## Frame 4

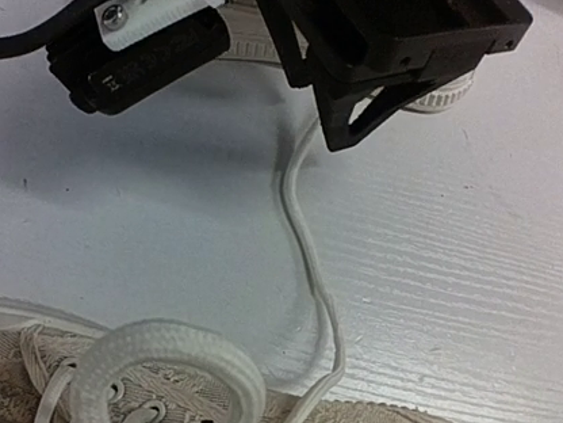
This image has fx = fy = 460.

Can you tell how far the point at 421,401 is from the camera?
7.7 inches
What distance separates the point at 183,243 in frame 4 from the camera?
8.2 inches
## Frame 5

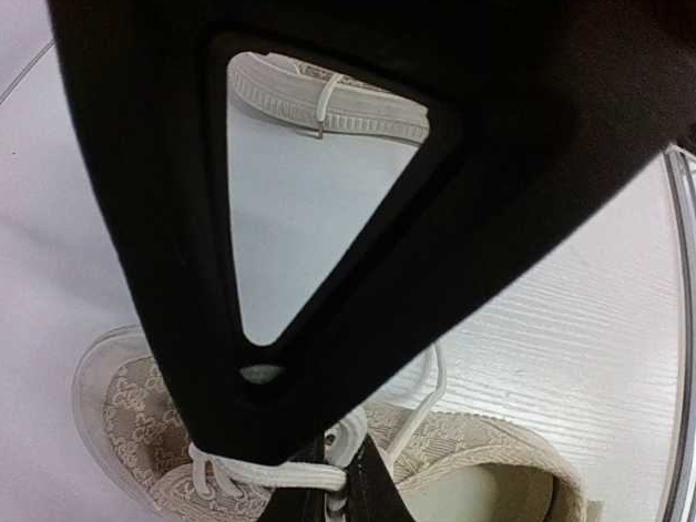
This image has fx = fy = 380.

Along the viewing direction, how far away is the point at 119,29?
0.9 inches
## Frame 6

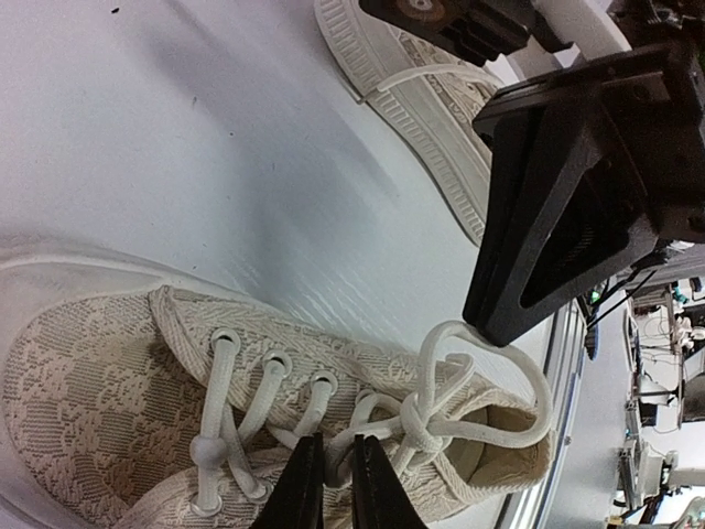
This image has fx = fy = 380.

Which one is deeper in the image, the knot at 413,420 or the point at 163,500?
the knot at 413,420
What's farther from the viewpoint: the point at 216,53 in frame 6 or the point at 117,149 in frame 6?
the point at 216,53 in frame 6
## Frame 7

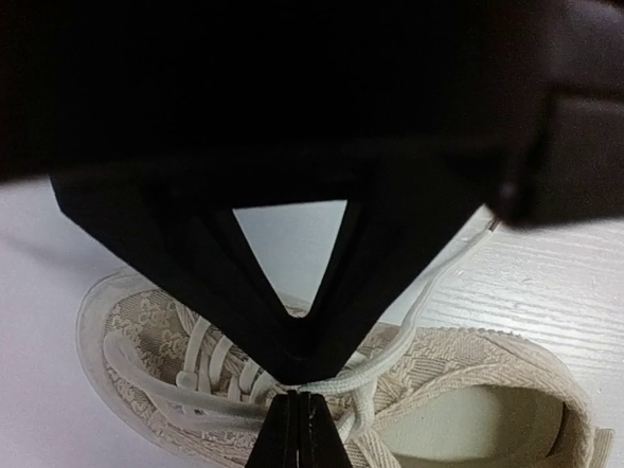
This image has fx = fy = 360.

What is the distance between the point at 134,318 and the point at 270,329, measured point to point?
4.2 inches
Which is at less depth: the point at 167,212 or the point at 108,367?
the point at 167,212
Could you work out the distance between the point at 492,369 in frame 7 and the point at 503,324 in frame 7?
3.1 inches
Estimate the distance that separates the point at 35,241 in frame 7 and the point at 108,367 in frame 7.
6.4 inches
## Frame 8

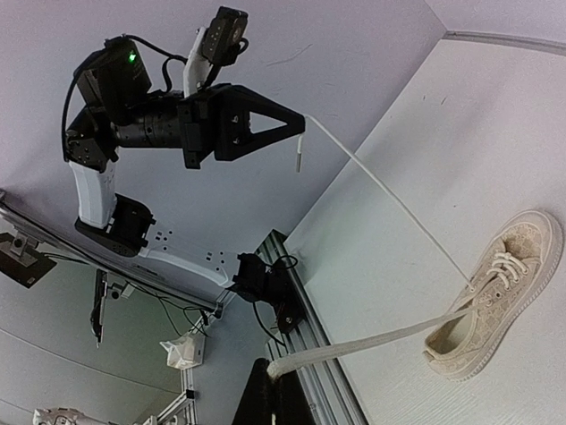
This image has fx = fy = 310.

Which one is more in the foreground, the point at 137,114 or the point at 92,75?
the point at 92,75
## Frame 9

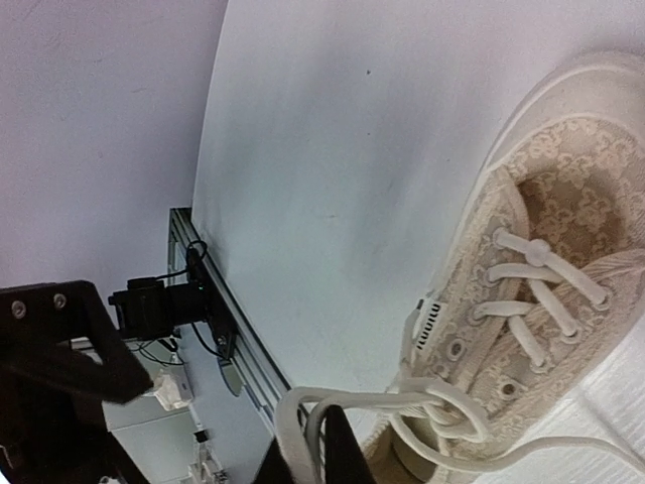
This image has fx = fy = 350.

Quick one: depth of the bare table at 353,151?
10.1 inches
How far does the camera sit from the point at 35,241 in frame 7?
9.1 inches
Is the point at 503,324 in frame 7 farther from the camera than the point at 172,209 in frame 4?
no
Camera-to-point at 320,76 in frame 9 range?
10.8 inches
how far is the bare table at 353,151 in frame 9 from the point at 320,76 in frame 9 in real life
3.1 inches
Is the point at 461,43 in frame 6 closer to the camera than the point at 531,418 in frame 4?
yes
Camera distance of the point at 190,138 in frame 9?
21.3 inches
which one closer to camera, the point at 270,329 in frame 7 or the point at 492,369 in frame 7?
the point at 270,329 in frame 7
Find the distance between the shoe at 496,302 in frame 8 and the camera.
11.2 inches
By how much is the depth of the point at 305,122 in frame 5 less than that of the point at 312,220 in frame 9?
2.3 inches
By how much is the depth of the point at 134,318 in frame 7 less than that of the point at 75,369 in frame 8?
47.8 inches
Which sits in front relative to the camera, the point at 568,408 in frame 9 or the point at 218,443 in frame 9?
the point at 568,408 in frame 9
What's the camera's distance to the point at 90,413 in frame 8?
57.3 inches
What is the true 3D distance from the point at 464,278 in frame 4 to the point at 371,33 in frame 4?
6.1 inches
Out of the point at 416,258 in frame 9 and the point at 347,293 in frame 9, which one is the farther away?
the point at 347,293 in frame 9
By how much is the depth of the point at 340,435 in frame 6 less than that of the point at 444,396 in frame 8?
9.1 inches
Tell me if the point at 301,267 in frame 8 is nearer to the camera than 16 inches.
no
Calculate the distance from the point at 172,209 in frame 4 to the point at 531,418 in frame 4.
8.3 inches
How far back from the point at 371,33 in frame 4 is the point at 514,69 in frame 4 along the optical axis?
7.2 inches
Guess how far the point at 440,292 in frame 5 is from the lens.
1.6 inches
